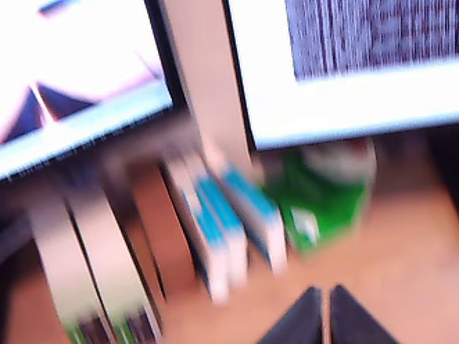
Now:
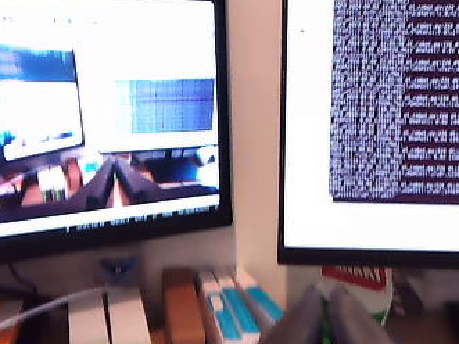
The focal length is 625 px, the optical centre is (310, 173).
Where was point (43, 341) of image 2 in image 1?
[18, 267]
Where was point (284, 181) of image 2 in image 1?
[240, 70]
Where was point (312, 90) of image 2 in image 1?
out of view
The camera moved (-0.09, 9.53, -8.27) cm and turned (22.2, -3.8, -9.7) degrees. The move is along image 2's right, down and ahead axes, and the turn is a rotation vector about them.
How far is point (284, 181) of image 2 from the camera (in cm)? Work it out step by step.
Match in image 1: (240, 70)
Lens distortion: small
Without the rotation = (240, 70) rotated by (-22.2, 3.8, 9.7) degrees = (279, 307)
Shift in y = 307 - 181 = 126 px
Pixels from centre = 307 - 173 = 134 px
Depth = (focal length · move down - pixels from centre · move ahead) / shift = (625 · 9.53 - 134 · (-8.27)) / 126 = (5956.25 - (-1108.18)) / 126 = 7064.43 / 126 = 56.1 cm
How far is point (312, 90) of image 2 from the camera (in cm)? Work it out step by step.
Match in image 1: out of view, so can't triangulate
Estimated depth ≈ 54.0 cm
